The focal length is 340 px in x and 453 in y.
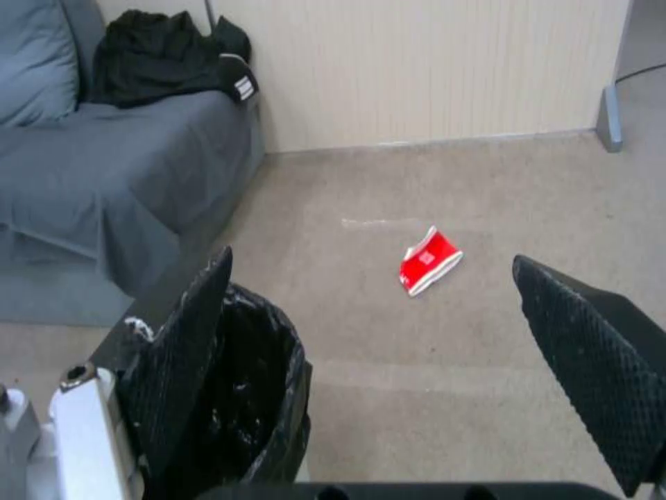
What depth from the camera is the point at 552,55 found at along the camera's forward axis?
1058 mm

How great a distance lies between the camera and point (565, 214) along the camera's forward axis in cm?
84.9

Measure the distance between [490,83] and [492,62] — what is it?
4.9 centimetres

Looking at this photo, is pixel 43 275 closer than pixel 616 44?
Yes

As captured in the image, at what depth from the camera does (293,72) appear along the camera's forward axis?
1234mm

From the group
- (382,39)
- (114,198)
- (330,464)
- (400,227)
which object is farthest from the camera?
(382,39)

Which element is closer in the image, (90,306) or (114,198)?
(114,198)

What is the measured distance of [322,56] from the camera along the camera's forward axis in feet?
3.905

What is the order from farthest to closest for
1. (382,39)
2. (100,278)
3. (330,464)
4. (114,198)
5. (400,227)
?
(382,39)
(400,227)
(100,278)
(114,198)
(330,464)

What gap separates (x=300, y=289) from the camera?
829mm

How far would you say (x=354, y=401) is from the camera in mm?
604

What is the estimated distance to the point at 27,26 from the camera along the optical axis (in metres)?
1.064

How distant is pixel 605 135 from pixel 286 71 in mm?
1043

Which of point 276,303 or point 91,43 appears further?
point 91,43

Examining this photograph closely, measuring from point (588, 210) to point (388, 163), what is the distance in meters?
0.574

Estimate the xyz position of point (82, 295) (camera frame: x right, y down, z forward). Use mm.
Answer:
(-589, 73, 798)

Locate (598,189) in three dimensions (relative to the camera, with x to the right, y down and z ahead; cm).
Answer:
(68.8, -12.6, 89.2)

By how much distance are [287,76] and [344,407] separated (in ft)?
3.155

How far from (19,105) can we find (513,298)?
147.4 centimetres

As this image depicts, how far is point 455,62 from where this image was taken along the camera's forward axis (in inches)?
44.04

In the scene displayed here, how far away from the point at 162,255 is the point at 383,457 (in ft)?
1.777

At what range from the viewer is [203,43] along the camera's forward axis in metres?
1.169

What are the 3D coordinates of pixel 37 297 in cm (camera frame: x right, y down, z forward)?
(-73.8, 8.2, 84.9)
